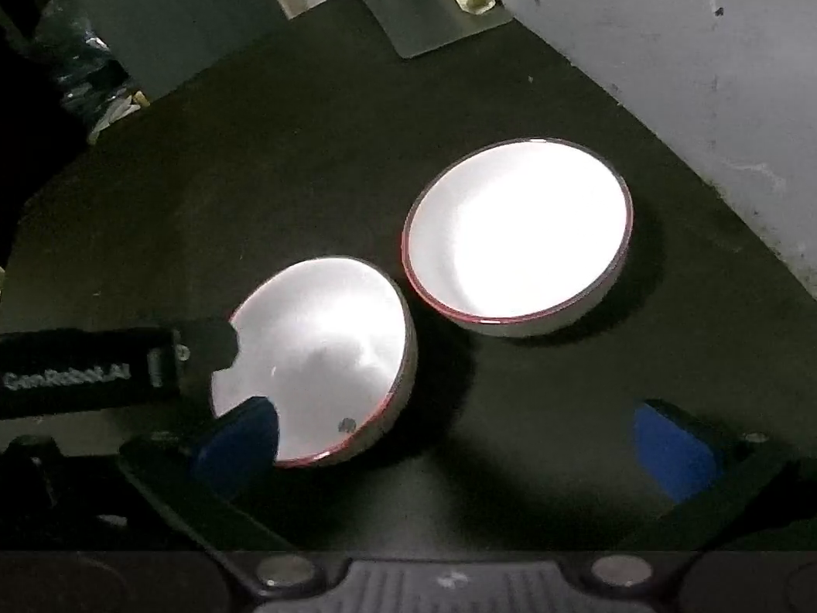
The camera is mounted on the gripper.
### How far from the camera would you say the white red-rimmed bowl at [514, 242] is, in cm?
21.8

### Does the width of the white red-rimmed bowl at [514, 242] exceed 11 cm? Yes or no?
No.

